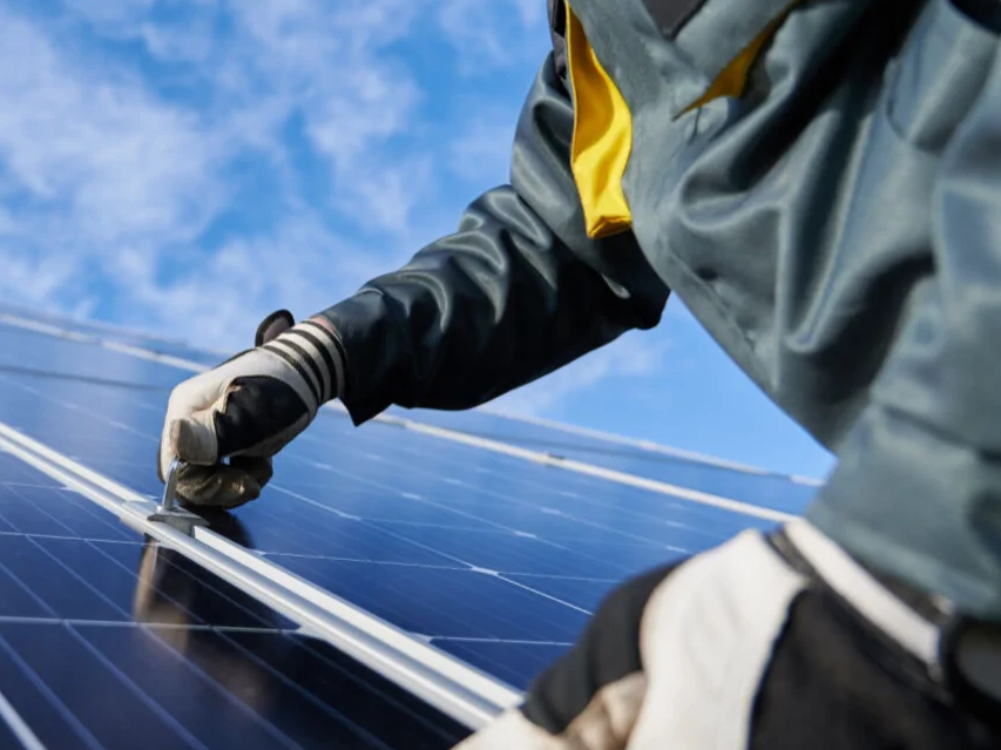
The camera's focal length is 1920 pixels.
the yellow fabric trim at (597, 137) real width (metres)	0.04
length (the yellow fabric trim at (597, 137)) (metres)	0.15
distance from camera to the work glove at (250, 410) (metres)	1.41
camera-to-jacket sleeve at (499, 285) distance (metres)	1.46
